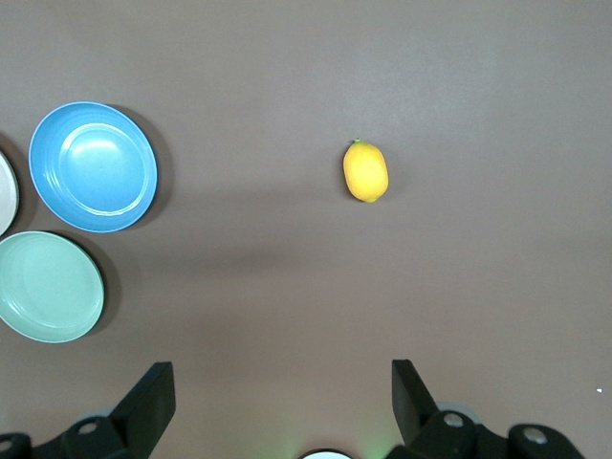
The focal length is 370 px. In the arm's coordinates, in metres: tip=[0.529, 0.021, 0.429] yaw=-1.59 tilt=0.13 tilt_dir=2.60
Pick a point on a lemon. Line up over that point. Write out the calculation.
Lemon: at (366, 174)
Spot straight below the gripper: (316, 206)
Gap right in the image ~ 0.072 m
Gap up in the image ~ 0.055 m
Image right, in the arm's axes = (cos(yaw), sin(yaw)) = (cos(-1.59), sin(-1.59)) = (-0.019, -1.000)
Image up, in the arm's axes = (-sin(yaw), cos(yaw)) = (1.000, -0.019)
Move = gap right * image right + gap up * image up = 0.072 * (-0.019, -1.000) + 0.055 * (1.000, -0.019) = (0.054, -0.073) m
New position = tip + move = (0.529, 0.021) + (0.054, -0.073) = (0.583, -0.052) m
Distance to move = sqrt(0.054**2 + (-0.073)**2) = 0.091 m
Already lined up (within 0.02 m)? 0.091 >= 0.02, so no
